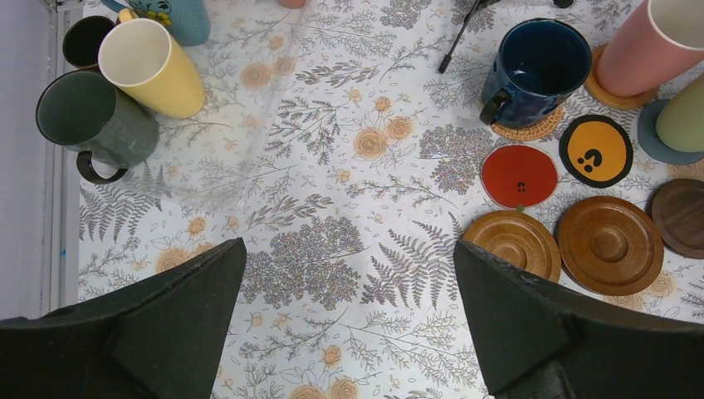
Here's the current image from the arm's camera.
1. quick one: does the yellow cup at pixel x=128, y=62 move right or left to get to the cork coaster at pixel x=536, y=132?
Right.
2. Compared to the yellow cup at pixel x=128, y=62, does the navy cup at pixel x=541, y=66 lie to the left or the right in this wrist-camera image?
Right.
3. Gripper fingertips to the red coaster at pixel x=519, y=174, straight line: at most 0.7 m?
Yes.
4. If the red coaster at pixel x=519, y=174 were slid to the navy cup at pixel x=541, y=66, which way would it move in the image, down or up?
Up.
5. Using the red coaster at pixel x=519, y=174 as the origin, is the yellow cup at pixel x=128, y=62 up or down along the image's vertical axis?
Up.
